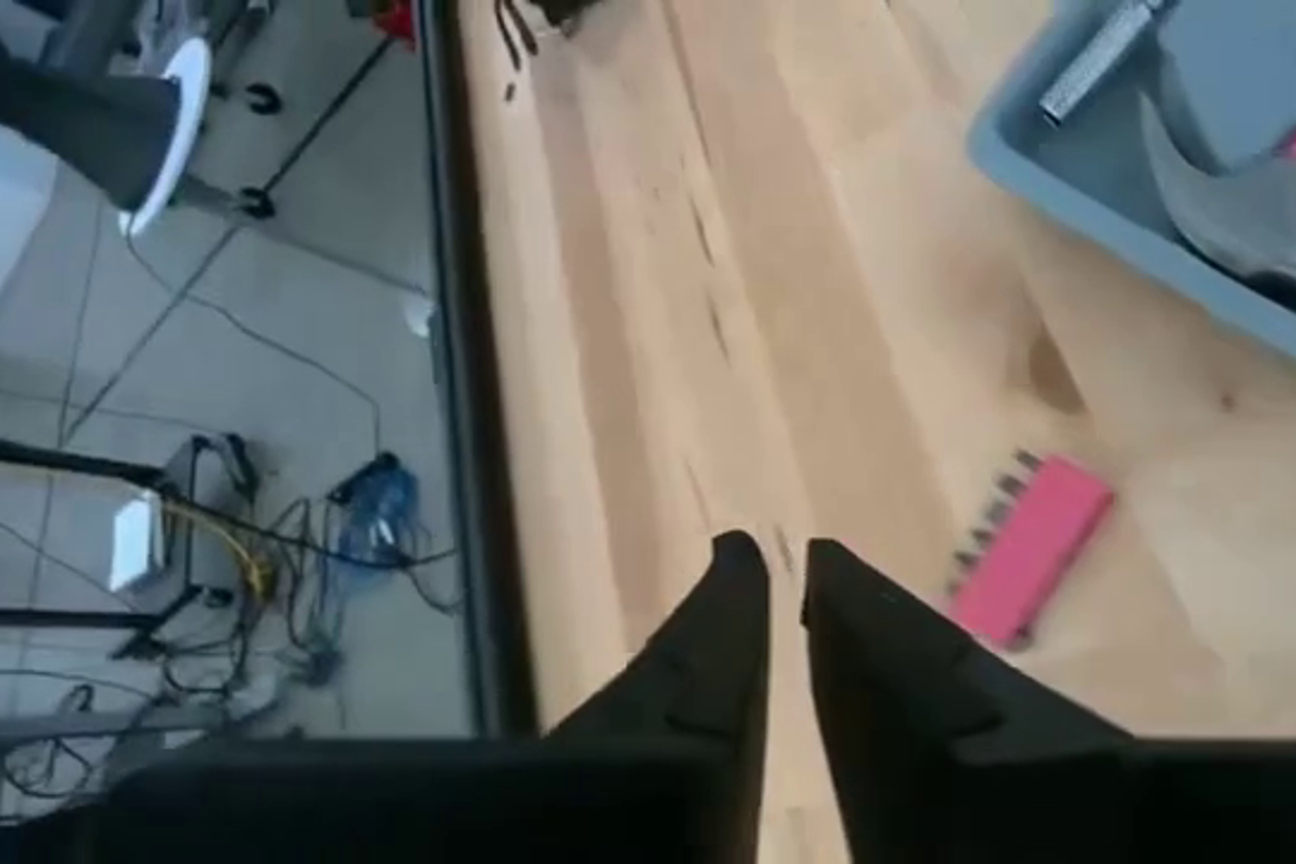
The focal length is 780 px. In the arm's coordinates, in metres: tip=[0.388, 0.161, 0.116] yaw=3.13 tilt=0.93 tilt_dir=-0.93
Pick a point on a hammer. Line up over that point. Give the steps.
Hammer: at (1263, 229)
Where the gripper would land: (1068, 638)
Gap right in the image ≈ 0.061 m
Gap up in the image ≈ 0.083 m
Image right, in the arm's axes = (cos(yaw), sin(yaw)) = (cos(3.13), sin(3.13)) = (-1.000, 0.012)
Image up, in the arm's axes = (-sin(yaw), cos(yaw)) = (-0.012, -1.000)
Move = gap right × image right + gap up × image up = 0.061 × (-1.000, 0.012) + 0.083 × (-0.012, -1.000) = (-0.062, -0.082) m
New position = tip + move = (0.388, 0.161) + (-0.062, -0.082) = (0.326, 0.079) m
Length of the move = √((-0.062)² + (-0.082)²) = 0.103 m
Lined up before the move (within 0.02 m)? 0.103 ≥ 0.02, so no
